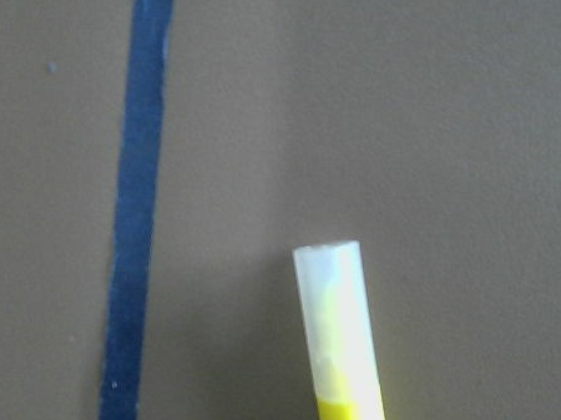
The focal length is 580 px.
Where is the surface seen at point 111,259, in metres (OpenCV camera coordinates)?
(-0.043, 0.013, 0.147)

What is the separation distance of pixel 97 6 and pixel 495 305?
12.2 cm

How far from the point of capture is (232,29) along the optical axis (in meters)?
0.143

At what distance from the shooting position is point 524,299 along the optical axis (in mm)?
138

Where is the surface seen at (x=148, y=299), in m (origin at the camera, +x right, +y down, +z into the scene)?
(-0.033, 0.023, 0.146)

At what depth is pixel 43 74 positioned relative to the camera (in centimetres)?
14.8

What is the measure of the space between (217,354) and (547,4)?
0.384 ft

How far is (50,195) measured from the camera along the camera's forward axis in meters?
0.148

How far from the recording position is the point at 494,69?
138mm

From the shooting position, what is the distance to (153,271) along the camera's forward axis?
14.6cm

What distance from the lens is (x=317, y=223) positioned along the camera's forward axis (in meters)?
0.142

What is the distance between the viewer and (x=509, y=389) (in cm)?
13.8

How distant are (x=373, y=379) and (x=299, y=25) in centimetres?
8.7

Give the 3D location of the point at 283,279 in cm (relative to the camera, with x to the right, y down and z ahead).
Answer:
(0.1, 1.7, 14.4)

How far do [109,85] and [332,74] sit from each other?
2.17 inches

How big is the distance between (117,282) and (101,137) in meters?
0.036

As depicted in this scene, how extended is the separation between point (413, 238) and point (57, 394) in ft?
0.326

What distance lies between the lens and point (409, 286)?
140 millimetres
